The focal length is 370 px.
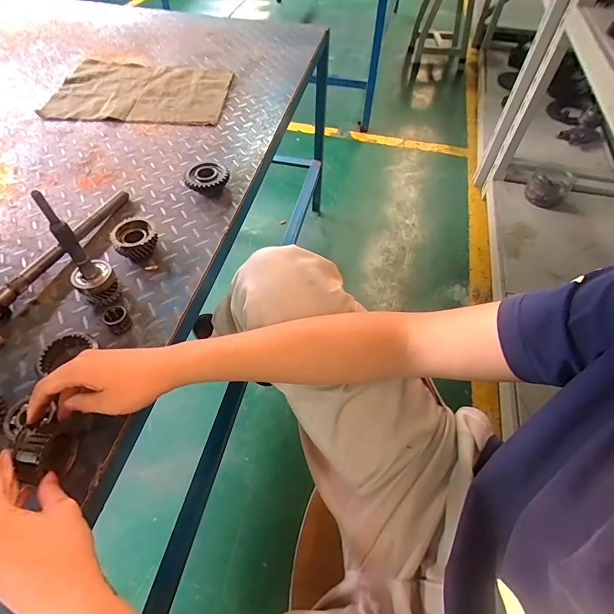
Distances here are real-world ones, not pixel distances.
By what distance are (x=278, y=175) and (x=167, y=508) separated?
131.7 centimetres

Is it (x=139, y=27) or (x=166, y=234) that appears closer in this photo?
(x=166, y=234)

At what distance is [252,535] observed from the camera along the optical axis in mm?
945

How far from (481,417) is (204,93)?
0.88 metres

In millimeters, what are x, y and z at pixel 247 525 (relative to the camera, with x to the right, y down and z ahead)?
(-152, 556, 954)

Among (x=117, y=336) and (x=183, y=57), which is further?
(x=183, y=57)

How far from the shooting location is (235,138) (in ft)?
2.54

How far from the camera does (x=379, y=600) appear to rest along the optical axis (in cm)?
40.9

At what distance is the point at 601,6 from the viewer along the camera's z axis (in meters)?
1.06

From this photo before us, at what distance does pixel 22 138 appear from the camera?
2.499ft

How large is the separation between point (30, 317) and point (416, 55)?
2.19 metres

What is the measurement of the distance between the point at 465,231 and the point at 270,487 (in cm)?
122.3

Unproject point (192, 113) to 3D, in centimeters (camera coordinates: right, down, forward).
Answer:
(-25.2, -42.6, 82.5)

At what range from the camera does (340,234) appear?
1.56 meters

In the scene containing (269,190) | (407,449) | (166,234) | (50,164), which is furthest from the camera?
(269,190)

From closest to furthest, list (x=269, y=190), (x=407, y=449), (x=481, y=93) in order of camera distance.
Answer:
(x=407, y=449) < (x=269, y=190) < (x=481, y=93)

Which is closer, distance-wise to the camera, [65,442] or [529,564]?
[529,564]

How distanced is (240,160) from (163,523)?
88.2 cm

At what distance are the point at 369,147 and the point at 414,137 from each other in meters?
0.26

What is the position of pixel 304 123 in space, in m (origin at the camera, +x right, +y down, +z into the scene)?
(-0.012, -0.922, 1.879)

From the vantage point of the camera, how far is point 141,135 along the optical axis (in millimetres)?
779

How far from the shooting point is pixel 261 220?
1591 mm

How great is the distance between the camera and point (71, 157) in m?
0.73
